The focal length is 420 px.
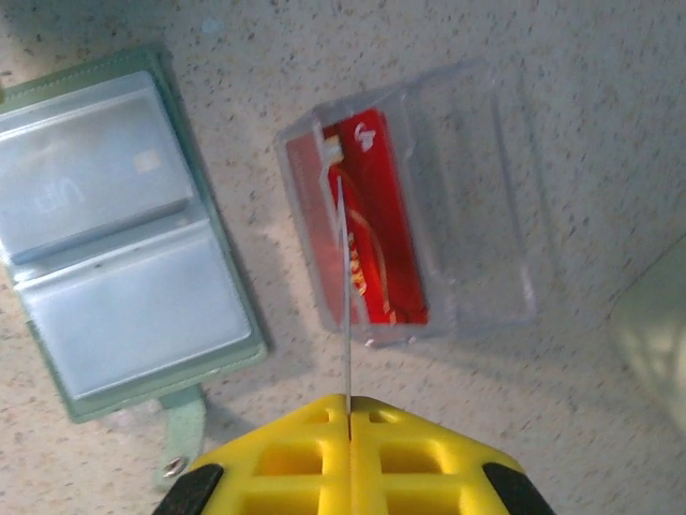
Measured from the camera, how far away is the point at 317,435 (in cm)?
7.2

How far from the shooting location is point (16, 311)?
0.204 metres

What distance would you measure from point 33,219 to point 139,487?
0.148 meters

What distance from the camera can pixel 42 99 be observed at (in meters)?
0.186

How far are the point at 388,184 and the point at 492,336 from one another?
4.57 inches

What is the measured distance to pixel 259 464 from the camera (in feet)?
0.217

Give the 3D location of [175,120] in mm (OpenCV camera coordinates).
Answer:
(-81, -68, 200)

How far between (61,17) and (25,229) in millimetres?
98

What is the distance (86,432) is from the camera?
0.709 feet

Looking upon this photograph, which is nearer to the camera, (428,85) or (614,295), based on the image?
(428,85)

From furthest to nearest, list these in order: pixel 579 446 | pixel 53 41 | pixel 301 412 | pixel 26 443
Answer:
pixel 579 446 → pixel 26 443 → pixel 53 41 → pixel 301 412

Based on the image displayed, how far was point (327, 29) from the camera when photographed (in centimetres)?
20.3

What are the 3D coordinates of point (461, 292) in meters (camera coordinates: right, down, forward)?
(0.063, 0.017, 0.228)

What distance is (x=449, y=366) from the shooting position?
0.233 metres

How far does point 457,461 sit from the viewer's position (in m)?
0.063

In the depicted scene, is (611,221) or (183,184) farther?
(611,221)

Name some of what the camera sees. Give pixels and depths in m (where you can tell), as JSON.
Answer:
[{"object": "speckled table", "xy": [600, 97], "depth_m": 0.222}, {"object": "card holder", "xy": [118, 247], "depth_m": 0.198}, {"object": "clear plastic box", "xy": [483, 225]}, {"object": "thin credit card", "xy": [390, 236], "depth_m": 0.177}]

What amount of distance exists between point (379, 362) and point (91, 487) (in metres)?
0.167
